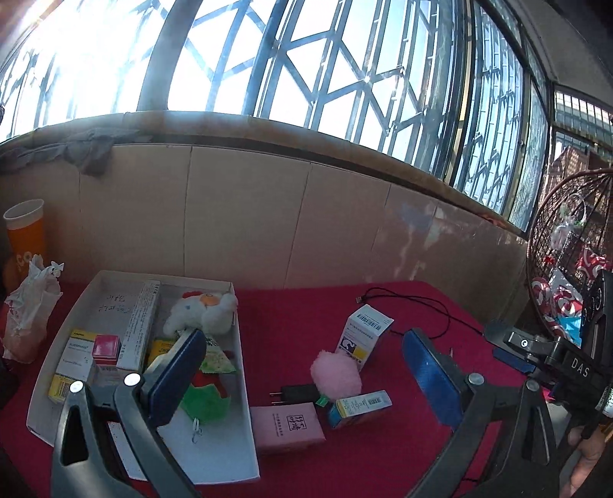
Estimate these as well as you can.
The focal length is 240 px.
Would you say point x=166, y=195 or point x=429, y=295 is farther from the camera? Reply in plain English. When point x=166, y=195 and point x=429, y=295 are compared by camera distance, the farther is point x=429, y=295.
Would you say point x=484, y=182 or point x=345, y=271 is farther from the camera? Reply in plain English. When point x=484, y=182 and point x=345, y=271 are compared by camera distance, the farther is point x=484, y=182.
Would you say point x=274, y=113 or point x=208, y=149 is farther from the camera? Reply in plain English. When point x=274, y=113 and point x=208, y=149 are compared by camera distance, the farther is point x=274, y=113.
camera to point x=473, y=206 distance pls
Report lengths in inches. Reply in plain English. Point x=473, y=206 lies at roughly 28.3 inches from the camera.
Measure how far point x=484, y=182 and point x=166, y=195 are from each other. Report lengths in inches. Reply in plain English. Measured point to point, point x=484, y=182 and point x=166, y=195 are 56.8 inches apart.
Point x=208, y=149 from point x=473, y=206, distance in inches? Reply in plain English. From point x=208, y=149 to point x=473, y=206 it is 35.2 inches.
